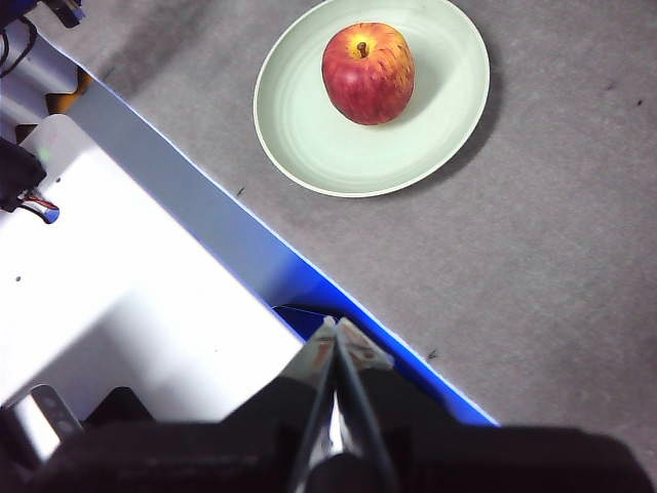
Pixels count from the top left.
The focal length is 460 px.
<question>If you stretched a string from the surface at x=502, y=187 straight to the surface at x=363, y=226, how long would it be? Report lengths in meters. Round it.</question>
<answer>0.11</answer>
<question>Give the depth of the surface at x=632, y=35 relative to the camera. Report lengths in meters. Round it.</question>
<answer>0.37</answer>
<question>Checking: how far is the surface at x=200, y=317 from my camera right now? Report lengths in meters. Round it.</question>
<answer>0.39</answer>
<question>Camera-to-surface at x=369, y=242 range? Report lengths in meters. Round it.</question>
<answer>0.38</answer>
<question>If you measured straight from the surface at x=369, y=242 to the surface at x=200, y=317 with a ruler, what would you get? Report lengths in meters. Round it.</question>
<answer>0.16</answer>
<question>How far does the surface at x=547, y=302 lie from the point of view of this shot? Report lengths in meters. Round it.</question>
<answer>0.33</answer>
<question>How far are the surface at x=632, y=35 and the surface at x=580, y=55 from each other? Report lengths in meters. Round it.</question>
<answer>0.04</answer>
